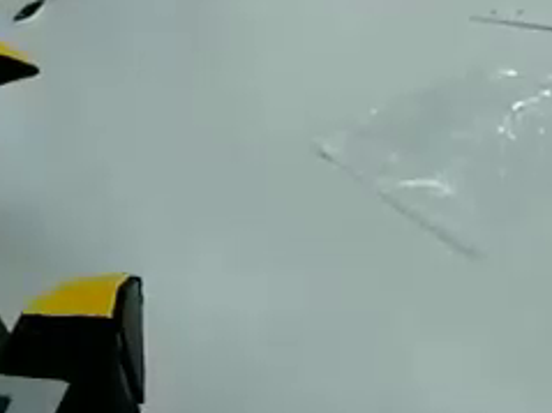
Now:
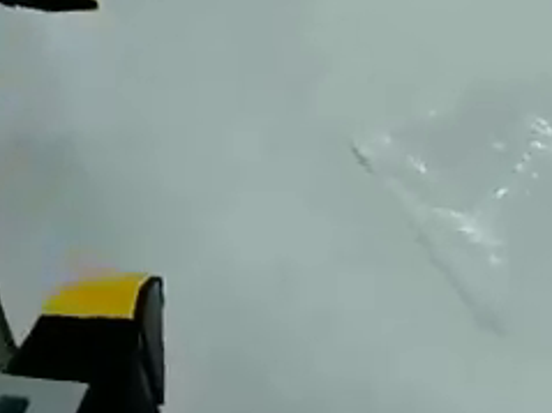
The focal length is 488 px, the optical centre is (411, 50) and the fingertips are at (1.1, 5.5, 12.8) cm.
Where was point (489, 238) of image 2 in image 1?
[461, 194]
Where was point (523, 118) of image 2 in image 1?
[467, 101]
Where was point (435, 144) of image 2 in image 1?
[391, 133]
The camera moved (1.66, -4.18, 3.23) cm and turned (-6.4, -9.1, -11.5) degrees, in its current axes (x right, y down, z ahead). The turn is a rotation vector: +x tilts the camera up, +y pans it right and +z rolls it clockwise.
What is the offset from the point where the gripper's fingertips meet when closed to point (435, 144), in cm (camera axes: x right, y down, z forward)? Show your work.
Same point in image 1: (391, 133)
Lens distortion: small
Without the rotation = (391, 133) rotated by (6.4, 9.1, 11.5) degrees = (457, 80)
Shift in y = 80 - 144 = -64 px
Pixels from centre = 80 - 50 = 30 px
Depth = (focal length * move down - pixels from centre * move ahead) / shift = (488 * (-4.18) - 30 * 3.23) / (-64) = (-2039.84 - 96.9) / (-64) = -2136.74 / (-64) = 33.4 cm
Right of the camera = (x - centre x) * depth / focal length = (435 - 411) * 33.4 / 488 = 1.6 cm
Down from the camera = (y - centre y) * depth / focal length = (144 - 50) * 33.4 / 488 = 6.4 cm
Offset = (right, down, depth) - fingertips = (1.6, 6.4, 33.4) - (1.1, 5.5, 12.8) = (0.5, 0.9, 20.6) cm
If I closed now, would that point be between the fingertips? no
